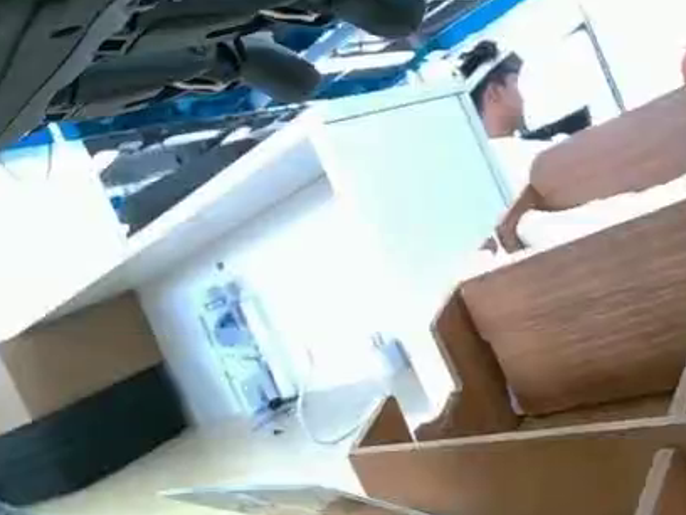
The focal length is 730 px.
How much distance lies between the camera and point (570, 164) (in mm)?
254

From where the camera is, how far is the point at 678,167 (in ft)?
0.737

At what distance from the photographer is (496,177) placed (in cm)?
67.0

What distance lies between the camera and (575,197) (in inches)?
10.04

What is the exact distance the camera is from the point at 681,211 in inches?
7.05

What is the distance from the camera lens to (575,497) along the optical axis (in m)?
0.142

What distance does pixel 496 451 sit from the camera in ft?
0.507
